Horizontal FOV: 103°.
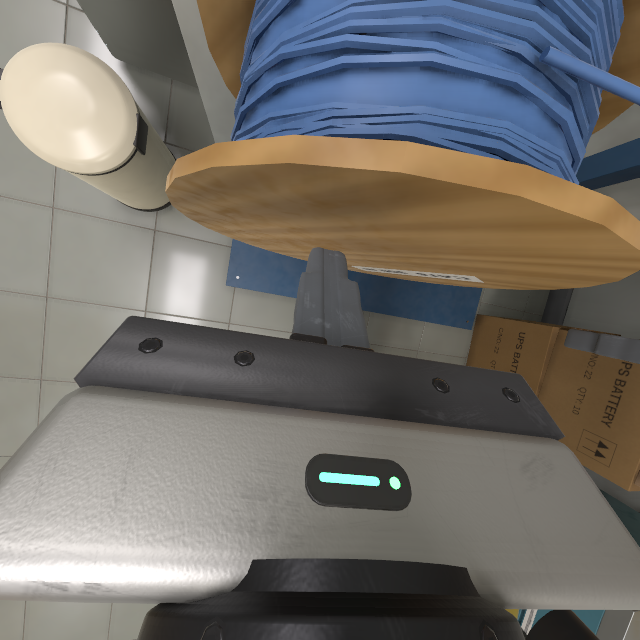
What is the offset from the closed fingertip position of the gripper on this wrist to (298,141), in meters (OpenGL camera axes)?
(-0.013, 0.047, 0.036)

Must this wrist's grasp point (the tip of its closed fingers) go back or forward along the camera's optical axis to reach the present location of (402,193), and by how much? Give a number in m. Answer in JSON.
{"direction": "back", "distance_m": 0.026}

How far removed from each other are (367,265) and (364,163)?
0.307 meters

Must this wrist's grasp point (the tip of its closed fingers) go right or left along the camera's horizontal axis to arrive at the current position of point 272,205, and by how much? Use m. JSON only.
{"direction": "left", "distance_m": 0.037}

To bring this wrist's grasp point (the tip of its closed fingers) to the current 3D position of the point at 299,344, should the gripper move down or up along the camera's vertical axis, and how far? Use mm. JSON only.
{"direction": "down", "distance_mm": 39}

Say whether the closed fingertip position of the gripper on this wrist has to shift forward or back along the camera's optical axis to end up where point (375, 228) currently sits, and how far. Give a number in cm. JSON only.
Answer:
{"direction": "forward", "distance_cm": 4.2}

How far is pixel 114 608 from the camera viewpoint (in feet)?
3.670

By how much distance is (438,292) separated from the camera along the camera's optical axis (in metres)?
1.222

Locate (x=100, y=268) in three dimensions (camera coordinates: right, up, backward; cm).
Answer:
(-78.3, 18.4, -90.9)

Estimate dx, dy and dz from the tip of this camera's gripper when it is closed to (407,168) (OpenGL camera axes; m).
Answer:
(0.033, 0.029, 0.045)

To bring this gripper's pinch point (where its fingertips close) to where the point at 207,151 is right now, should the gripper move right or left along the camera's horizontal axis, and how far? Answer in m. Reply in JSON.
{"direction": "left", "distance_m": 0.065}

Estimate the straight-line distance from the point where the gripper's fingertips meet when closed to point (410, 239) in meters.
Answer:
0.093

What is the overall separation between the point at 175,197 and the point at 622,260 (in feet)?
1.052

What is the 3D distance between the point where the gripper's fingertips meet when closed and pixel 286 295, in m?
0.916

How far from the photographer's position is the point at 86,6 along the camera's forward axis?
25.62 inches

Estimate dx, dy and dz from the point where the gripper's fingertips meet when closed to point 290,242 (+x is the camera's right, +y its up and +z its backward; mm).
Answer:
(-41, 68, -182)

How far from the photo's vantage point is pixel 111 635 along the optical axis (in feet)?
3.723

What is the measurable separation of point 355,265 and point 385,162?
33.6 centimetres

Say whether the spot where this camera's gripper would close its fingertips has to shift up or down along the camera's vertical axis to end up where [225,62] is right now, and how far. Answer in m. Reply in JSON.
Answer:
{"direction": "up", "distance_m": 0.259}

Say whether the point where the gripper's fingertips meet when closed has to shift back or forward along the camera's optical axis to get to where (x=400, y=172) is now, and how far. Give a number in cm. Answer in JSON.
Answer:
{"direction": "back", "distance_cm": 4.5}
